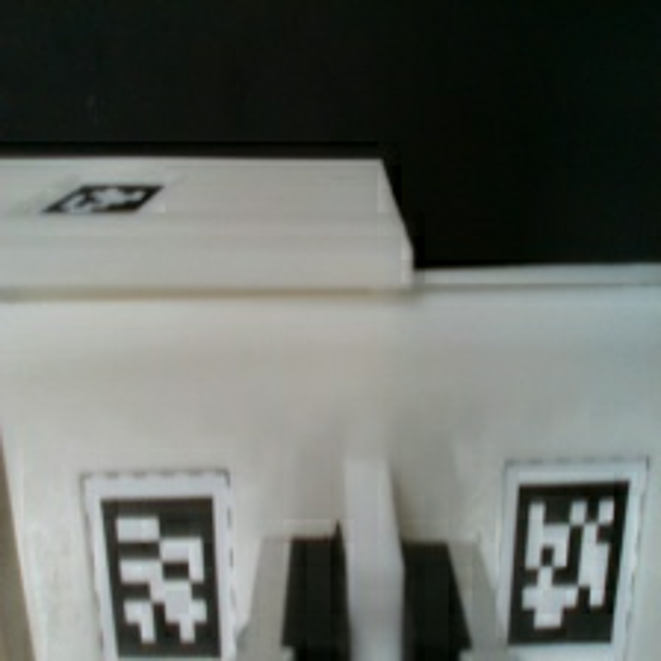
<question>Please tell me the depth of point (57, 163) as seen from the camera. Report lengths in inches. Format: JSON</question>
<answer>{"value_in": 5.2}</answer>
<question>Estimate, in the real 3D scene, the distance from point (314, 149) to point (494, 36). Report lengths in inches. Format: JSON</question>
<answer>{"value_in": 2.0}</answer>
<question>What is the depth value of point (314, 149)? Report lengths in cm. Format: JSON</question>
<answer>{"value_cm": 13.0}</answer>
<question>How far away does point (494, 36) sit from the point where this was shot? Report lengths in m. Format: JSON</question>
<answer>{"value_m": 0.121}</answer>
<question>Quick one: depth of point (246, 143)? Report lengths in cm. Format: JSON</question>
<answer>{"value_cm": 12.9}</answer>
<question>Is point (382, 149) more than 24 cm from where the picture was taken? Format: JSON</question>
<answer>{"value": false}</answer>
